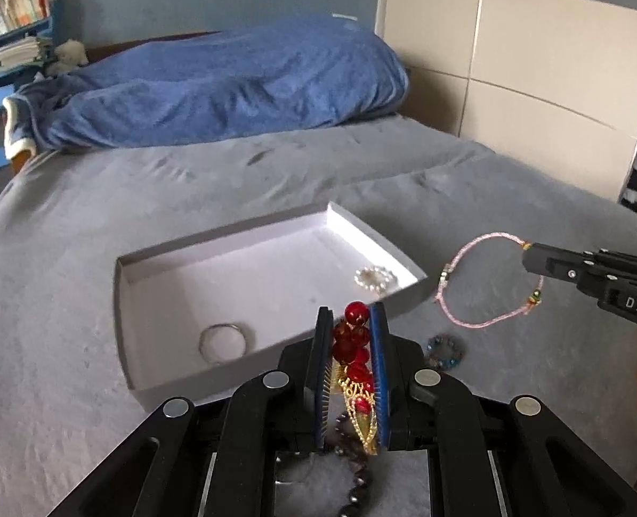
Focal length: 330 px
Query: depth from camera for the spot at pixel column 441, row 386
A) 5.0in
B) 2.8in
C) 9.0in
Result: B
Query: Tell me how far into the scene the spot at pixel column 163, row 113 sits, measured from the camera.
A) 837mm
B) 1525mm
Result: A
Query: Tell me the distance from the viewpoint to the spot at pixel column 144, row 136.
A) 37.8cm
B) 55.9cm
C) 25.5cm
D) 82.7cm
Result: D
